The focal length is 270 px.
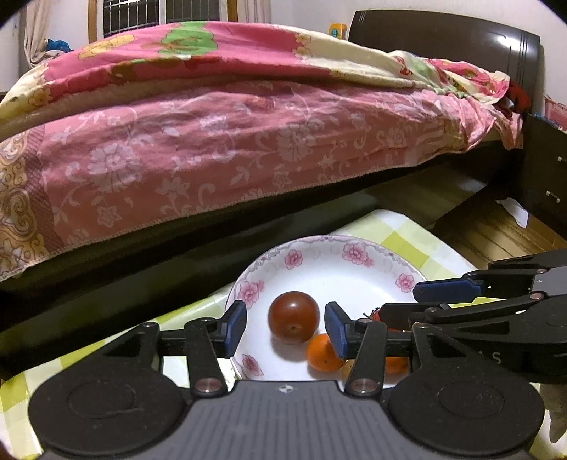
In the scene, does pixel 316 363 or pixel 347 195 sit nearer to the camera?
pixel 316 363

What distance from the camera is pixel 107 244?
7.25 inches

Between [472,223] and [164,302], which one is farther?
[472,223]

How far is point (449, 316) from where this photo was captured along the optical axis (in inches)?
4.53

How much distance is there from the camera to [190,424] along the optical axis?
0.150 feet

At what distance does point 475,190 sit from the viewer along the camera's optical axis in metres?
0.622

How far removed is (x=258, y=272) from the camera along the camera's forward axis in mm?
229

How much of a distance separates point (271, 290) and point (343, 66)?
0.298m

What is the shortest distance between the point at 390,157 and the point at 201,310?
11.35 inches

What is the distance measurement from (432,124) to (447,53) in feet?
5.187

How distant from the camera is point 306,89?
239 millimetres

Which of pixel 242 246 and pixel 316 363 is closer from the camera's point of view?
pixel 316 363

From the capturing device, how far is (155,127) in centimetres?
17.4

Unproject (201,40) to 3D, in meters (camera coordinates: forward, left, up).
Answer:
(0.231, 0.099, 0.242)

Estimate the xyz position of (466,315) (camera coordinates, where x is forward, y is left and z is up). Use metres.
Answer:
(0.106, -0.092, -0.036)

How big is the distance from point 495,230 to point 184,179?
1073 millimetres

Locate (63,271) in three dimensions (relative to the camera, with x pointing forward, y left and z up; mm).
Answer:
(168, 193, -23)

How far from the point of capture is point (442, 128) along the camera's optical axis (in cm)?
35.0

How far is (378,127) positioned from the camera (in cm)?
28.3

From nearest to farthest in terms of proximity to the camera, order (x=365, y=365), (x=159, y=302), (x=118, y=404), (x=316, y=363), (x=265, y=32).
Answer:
(x=118, y=404), (x=365, y=365), (x=316, y=363), (x=159, y=302), (x=265, y=32)

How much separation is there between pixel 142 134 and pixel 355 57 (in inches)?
12.14

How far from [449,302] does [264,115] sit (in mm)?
216

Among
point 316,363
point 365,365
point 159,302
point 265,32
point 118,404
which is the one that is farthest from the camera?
point 265,32
